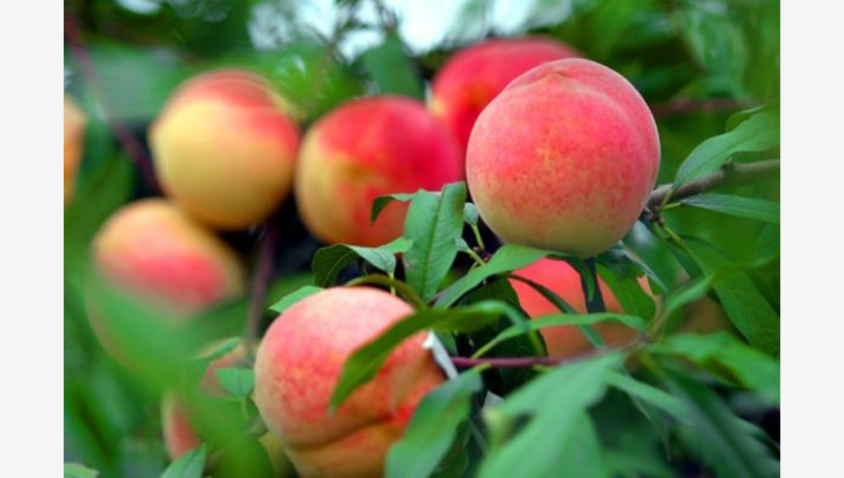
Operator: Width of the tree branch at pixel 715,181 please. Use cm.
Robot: 0.6 centimetres
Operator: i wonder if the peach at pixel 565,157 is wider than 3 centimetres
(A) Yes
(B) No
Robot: (A) Yes
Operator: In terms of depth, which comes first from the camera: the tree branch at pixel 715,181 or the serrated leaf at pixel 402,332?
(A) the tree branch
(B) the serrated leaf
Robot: (B) the serrated leaf
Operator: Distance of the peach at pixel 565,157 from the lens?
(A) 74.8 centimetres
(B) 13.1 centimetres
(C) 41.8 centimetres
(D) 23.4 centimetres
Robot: (A) 74.8 centimetres
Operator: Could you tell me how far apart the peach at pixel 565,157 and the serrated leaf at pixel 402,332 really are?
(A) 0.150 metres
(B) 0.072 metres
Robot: (A) 0.150 metres
